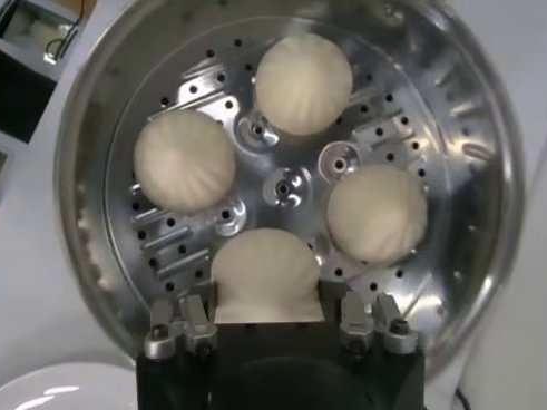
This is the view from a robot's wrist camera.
* **more distant of point 100,339 / point 2,31:** point 2,31
* **closest to lens, point 280,337 or point 217,242:** point 280,337
* **more distant of point 306,153 / point 272,333:** point 306,153
* **point 214,213 distance from viewpoint (mm):** 280
* **point 306,153 to point 214,213 straight line (mm):** 85
